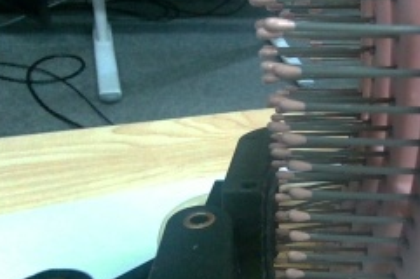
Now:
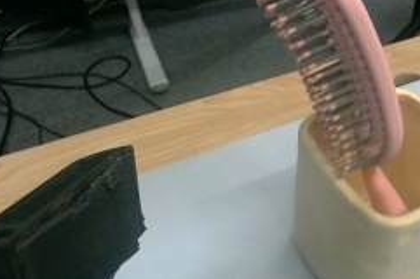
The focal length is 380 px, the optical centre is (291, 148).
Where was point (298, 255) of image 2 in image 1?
out of view
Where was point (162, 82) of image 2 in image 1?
[114, 92]
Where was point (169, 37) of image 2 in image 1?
[134, 46]
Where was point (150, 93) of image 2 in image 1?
[99, 100]
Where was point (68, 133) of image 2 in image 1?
out of view
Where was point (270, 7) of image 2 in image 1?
moved
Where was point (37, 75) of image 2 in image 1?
out of view
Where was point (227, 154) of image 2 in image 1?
[114, 207]
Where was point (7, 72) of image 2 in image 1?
out of view
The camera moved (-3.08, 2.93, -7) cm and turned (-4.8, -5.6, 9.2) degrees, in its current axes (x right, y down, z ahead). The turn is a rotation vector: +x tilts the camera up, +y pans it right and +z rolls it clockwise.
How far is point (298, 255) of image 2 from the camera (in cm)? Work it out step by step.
In image 1: out of view, so can't triangulate
Depth ≈ 27.3 cm
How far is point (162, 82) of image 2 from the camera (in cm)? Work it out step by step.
In image 1: (114, 92)
Lens distortion: small
With the camera's turn undone = (114, 92) rotated by (4.8, 5.6, -9.2) degrees = (146, 88)
Parallax in x = 146 - 162 = -16 px
Pixels from centre = 146 - 291 = -145 px
Depth = (focal length × move right - pixels from centre × move ahead) / parallax = (380 × (-3.08) - (-145) × (-7)) / (-16) = (-1170.4 - 1015) / (-16) = -2185.4 / (-16) = 136.6 cm
